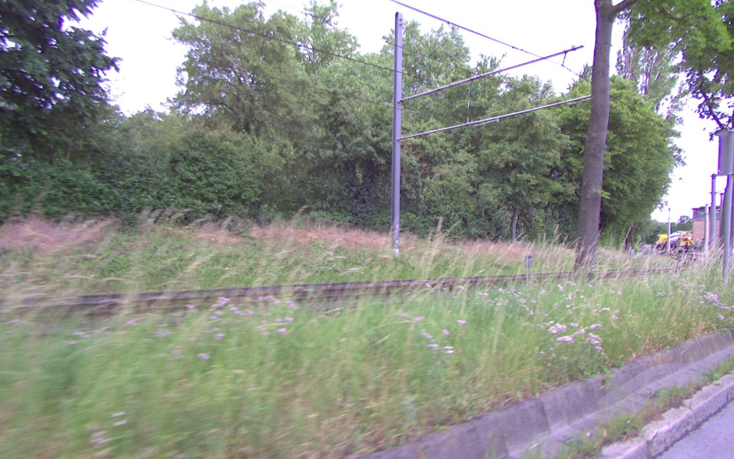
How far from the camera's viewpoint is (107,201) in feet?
49.8

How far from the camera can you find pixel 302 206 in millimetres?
23625

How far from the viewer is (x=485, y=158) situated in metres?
28.5

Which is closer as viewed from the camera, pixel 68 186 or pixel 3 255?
pixel 3 255

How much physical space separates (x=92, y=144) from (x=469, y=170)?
18977 mm

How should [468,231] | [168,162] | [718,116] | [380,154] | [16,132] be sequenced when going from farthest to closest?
1. [468,231]
2. [380,154]
3. [168,162]
4. [16,132]
5. [718,116]

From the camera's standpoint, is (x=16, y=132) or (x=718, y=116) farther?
(x=16, y=132)

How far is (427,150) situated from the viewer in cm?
2594

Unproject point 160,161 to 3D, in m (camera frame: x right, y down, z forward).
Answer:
(-7.29, -2.29, 16.68)

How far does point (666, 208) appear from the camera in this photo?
57722 millimetres

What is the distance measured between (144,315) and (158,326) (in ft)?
5.63

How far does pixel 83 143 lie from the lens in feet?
55.9

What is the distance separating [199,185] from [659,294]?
1516 centimetres

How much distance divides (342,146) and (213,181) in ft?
20.6

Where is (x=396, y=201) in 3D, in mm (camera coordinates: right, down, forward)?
(1642, -1471, 25374)

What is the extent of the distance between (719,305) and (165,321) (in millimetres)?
8697

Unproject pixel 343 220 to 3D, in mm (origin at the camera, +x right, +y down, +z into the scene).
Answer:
(-1087, -420, 21855)

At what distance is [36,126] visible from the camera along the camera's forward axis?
13745 mm

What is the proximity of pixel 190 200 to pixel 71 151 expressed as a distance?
12.6 ft

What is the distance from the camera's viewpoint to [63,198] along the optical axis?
14.5 meters

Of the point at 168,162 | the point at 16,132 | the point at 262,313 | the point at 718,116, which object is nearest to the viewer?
the point at 262,313

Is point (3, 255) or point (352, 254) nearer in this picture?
point (3, 255)

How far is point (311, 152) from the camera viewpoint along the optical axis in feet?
68.0
